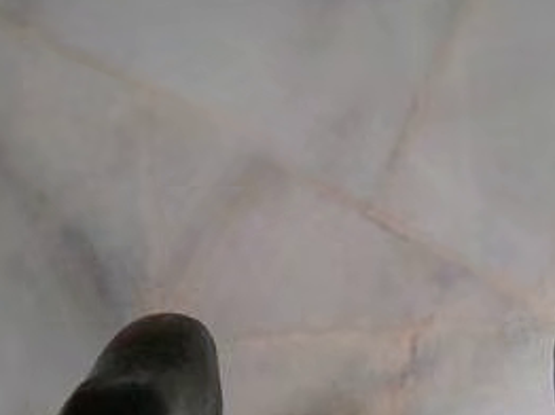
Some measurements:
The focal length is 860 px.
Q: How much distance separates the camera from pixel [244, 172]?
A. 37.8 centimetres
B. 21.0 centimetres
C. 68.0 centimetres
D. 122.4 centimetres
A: C
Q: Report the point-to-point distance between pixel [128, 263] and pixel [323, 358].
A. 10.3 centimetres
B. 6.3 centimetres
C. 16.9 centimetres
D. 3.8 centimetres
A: C
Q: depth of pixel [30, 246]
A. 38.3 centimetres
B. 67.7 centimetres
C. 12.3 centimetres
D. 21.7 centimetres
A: B
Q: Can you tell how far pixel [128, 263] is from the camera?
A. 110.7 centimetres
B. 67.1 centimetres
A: B
